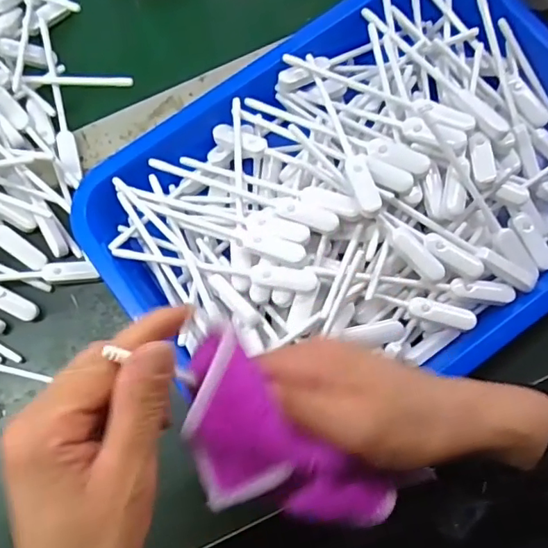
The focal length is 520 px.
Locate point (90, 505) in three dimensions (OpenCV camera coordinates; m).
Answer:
(-0.072, 0.091, 0.196)

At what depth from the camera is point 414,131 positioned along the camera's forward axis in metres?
0.373

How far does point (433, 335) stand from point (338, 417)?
167 mm

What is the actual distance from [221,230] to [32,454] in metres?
0.214

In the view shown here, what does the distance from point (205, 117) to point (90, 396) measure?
259mm

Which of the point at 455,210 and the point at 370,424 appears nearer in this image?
the point at 370,424

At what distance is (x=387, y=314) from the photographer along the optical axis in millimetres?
373

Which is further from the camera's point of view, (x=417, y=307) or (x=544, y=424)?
(x=417, y=307)

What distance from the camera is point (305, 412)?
225 mm

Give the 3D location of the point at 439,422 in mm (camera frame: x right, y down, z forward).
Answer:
(75, 68, 231)

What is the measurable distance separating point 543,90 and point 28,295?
0.421m

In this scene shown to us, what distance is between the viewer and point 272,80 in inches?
16.12

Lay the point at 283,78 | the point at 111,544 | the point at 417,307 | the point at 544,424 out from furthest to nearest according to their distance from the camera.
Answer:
the point at 283,78
the point at 417,307
the point at 544,424
the point at 111,544

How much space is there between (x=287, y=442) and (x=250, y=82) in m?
0.282

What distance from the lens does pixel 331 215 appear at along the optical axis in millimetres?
362

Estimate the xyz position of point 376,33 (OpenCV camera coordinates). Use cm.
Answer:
(7.6, -17.6, 40.9)

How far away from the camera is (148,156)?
1.283 feet

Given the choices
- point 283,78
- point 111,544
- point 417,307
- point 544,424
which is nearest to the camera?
point 111,544

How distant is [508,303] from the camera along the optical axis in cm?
36.4

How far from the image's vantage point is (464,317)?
13.71 inches

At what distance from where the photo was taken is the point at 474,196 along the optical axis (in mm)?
364

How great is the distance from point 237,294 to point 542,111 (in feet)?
0.861

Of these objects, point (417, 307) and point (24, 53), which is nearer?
point (417, 307)
